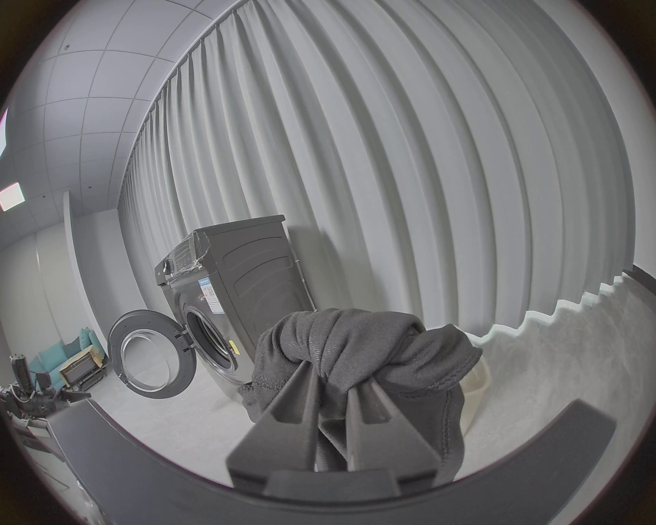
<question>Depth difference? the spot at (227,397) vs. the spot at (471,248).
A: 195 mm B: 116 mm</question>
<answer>A</answer>
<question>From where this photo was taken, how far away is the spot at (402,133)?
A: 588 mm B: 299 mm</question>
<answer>A</answer>
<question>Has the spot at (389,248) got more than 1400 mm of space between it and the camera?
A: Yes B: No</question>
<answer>B</answer>
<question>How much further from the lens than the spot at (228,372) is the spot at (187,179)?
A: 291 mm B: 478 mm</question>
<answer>B</answer>
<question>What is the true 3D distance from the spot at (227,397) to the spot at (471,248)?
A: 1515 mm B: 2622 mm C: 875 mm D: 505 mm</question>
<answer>A</answer>
